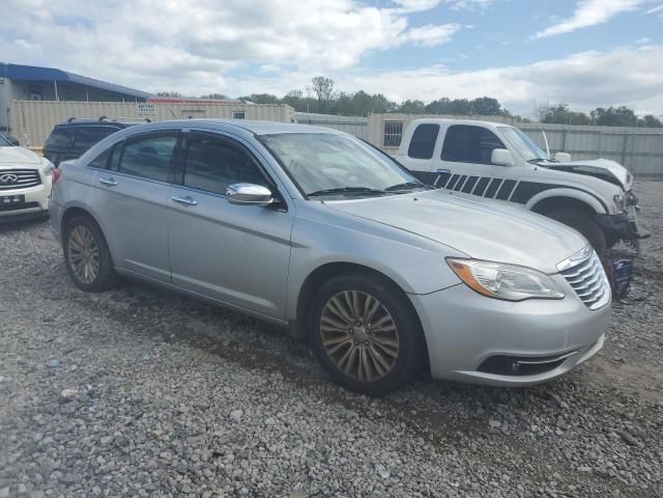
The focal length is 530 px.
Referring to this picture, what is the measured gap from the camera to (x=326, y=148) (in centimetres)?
423

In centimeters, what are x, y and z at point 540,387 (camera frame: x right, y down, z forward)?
(136, 90, 345)

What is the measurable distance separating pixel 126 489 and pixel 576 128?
2665 centimetres

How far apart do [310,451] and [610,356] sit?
2.57 metres

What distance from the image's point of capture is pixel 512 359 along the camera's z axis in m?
2.85

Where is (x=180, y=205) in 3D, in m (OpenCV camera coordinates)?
(-1.16, -0.33, 4.09)

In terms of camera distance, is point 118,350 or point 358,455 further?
point 118,350

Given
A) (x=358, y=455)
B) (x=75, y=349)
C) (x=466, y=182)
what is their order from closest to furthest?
1. (x=358, y=455)
2. (x=75, y=349)
3. (x=466, y=182)

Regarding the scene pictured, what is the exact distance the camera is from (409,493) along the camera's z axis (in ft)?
8.02

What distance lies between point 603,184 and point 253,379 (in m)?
5.28

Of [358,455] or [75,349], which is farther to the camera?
[75,349]

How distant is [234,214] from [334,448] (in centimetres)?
177

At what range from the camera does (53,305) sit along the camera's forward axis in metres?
4.82

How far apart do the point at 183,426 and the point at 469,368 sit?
5.27ft

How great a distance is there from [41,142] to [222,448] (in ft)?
77.5

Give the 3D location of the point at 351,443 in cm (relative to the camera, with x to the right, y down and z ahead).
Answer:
(11, 103, 282)

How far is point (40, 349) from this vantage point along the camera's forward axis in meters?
3.89

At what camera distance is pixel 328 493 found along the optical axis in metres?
2.45

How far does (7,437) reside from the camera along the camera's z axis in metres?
2.77

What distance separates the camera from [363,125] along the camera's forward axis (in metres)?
25.2

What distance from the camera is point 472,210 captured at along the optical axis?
3732 mm

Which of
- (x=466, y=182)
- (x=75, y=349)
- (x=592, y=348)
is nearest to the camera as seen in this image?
(x=592, y=348)

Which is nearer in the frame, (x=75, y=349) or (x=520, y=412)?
(x=520, y=412)
